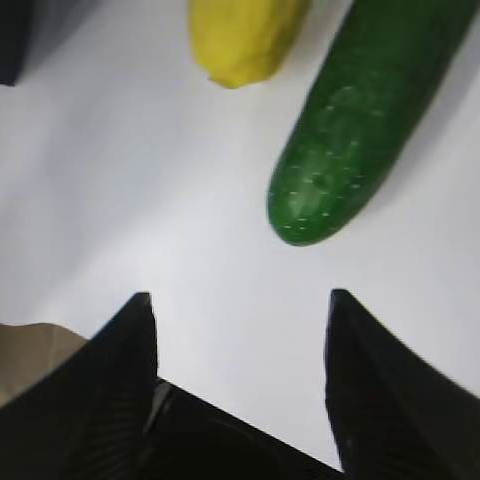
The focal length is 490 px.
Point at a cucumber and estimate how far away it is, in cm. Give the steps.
Pixel: (393, 49)
Endpoints: (313, 85), (410, 134)
Span in the image = √((410 - 313)² + (134 - 85)²) = 109 px
Physical span ≈ 4.3 cm
Depth = focal length · physical span / span in the image = 490 · 4.3 / 109 = 19.3 cm
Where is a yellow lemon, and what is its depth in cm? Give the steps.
Pixel: (242, 37)
Endpoints: (192, 44), (291, 44)
Span in the image = 291 - 192 = 99 px
Physical span ≈ 4.3 cm
Depth = focal length · physical span / span in the image = 490 · 4.3 / 99 = 21.3 cm
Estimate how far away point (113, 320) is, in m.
0.100
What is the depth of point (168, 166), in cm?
27.9
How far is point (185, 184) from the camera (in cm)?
27.7
